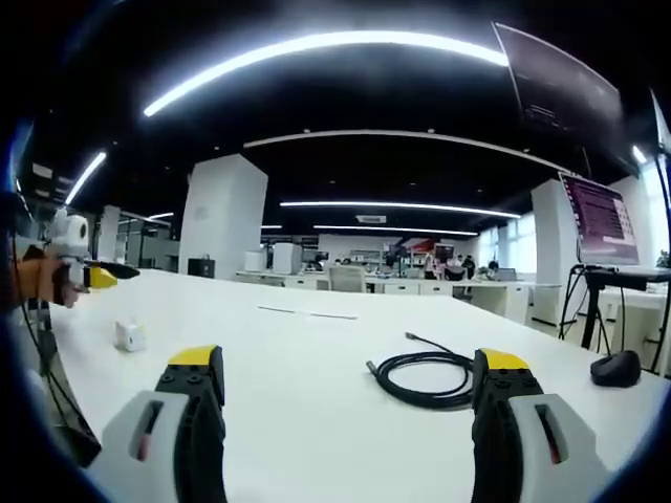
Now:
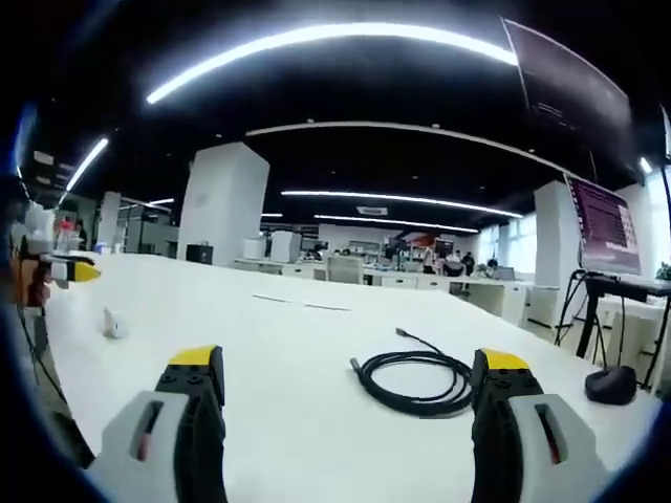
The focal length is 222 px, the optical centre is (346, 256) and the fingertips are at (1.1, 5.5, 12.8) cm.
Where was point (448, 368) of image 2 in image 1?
[460, 366]
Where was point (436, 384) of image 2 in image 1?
[450, 380]
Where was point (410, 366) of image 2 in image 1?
[425, 365]
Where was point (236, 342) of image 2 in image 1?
[241, 350]
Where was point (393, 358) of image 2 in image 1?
[408, 360]
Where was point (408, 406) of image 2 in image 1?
[425, 400]
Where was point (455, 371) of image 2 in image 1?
[466, 368]
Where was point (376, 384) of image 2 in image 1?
[393, 383]
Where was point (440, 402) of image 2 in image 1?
[455, 396]
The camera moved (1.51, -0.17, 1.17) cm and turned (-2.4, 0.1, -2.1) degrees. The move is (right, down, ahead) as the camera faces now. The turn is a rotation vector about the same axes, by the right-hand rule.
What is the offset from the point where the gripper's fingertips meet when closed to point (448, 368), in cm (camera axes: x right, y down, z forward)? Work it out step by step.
In image 1: (460, 366)
Lens distortion: too large to triangulate
Estimated depth: about 25.1 cm
Right of the camera: about 13.9 cm
Down from the camera: about 15.3 cm
Offset = (right, down, depth) - fingertips = (13.9, 15.3, 25.1) - (1.1, 5.5, 12.8) = (12.8, 9.8, 12.3) cm
Between the fingers? no
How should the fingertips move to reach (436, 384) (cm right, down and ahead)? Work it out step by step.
In image 1: (450, 380)
Lens distortion: too large to triangulate
Estimated depth: about 21.1 cm
Right of the camera: about 10.4 cm
Down from the camera: about 14.8 cm
Offset = (right, down, depth) - fingertips = (10.4, 14.8, 21.1) - (1.1, 5.5, 12.8) = (9.3, 9.3, 8.3) cm
Between the fingers? no
